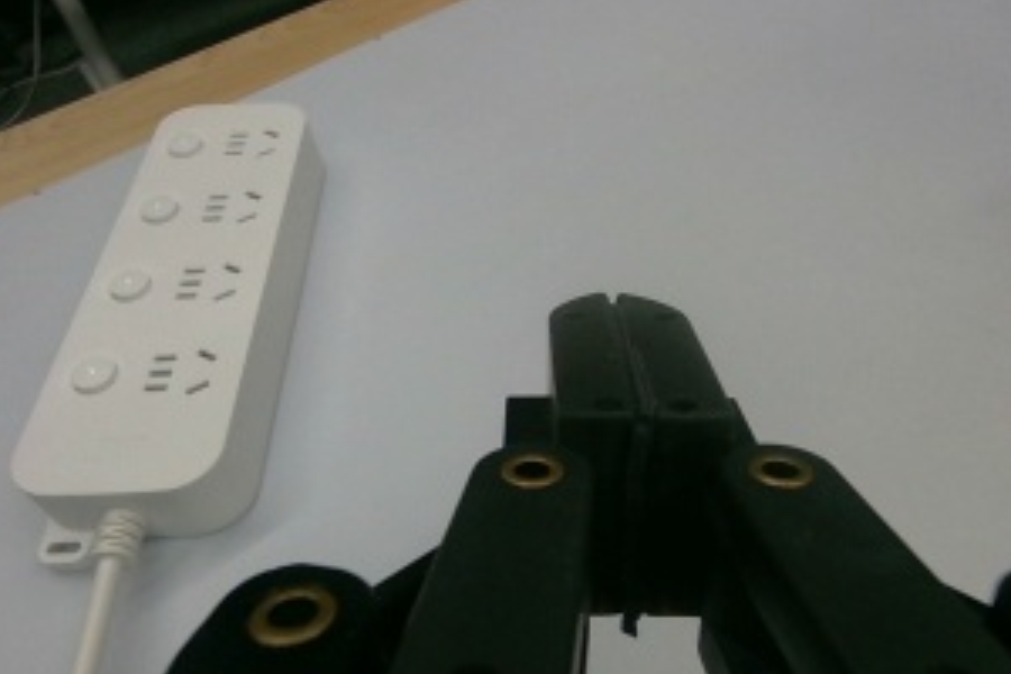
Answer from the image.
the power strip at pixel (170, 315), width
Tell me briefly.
Maybe 7.8 cm.
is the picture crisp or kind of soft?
kind of soft and grainy
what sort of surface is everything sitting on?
a plain, pale grayish-white tabletop
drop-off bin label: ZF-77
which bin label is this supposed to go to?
it should go to the bin labeled ZF-77.
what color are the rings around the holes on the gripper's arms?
brassy gold
